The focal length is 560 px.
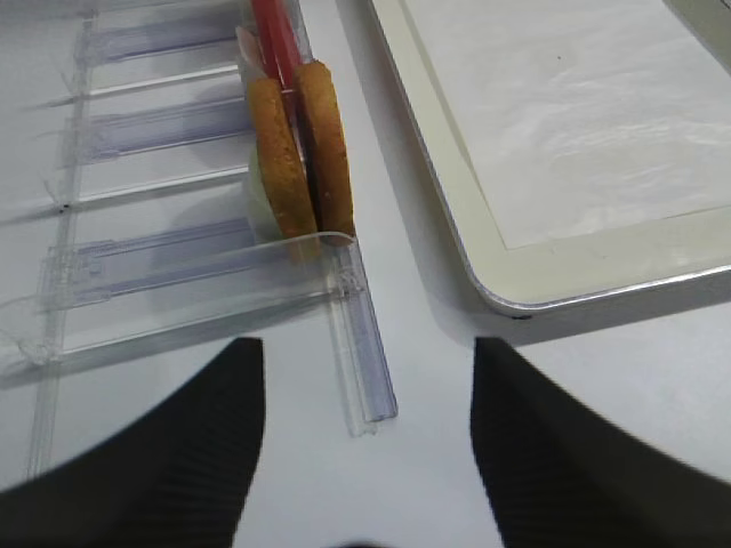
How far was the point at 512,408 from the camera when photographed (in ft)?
0.30

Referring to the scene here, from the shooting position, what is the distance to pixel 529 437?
85 mm

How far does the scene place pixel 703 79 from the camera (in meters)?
0.40

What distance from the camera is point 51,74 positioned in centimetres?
43.8

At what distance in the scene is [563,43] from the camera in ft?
1.41

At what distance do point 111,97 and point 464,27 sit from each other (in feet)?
0.90

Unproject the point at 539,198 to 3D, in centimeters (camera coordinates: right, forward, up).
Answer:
(10.7, 34.8, 3.1)

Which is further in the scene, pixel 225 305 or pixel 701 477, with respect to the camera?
pixel 225 305

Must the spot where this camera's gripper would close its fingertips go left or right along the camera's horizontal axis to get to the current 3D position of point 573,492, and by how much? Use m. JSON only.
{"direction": "right", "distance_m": 0.024}

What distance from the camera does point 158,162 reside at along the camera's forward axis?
1.254 feet

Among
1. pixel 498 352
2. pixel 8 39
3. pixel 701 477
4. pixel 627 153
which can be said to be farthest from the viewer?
pixel 8 39

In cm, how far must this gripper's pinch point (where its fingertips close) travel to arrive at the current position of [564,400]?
4.4

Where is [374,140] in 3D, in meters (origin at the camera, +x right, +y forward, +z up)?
(0.005, 0.384, 0.074)

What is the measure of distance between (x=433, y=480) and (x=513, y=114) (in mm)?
248

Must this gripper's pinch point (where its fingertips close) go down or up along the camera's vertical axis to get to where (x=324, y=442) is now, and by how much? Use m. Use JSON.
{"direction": "down", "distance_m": 0.067}

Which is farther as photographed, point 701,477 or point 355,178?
point 355,178

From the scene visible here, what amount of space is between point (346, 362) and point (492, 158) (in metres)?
0.17

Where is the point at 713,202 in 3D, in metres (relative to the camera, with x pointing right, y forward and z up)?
(0.209, 0.341, 0.027)

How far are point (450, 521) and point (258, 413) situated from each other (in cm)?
17.5

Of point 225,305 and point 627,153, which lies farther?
point 627,153

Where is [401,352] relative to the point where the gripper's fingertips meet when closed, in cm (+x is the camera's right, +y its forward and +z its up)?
(1.7, 17.7, -2.8)

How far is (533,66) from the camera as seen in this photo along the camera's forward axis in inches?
16.37

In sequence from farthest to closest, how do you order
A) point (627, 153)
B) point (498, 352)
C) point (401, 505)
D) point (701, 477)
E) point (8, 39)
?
point (8, 39) > point (627, 153) > point (401, 505) > point (498, 352) > point (701, 477)

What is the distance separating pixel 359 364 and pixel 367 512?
7.0 cm

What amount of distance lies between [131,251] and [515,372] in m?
0.30

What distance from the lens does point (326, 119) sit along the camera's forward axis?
0.26 metres

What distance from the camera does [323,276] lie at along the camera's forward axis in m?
0.32
